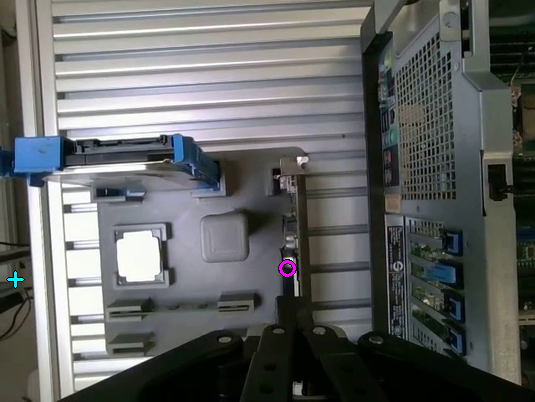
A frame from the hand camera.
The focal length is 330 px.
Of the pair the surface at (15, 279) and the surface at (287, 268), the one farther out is the surface at (15, 279).
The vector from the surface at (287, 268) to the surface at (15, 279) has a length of 141.3 cm.
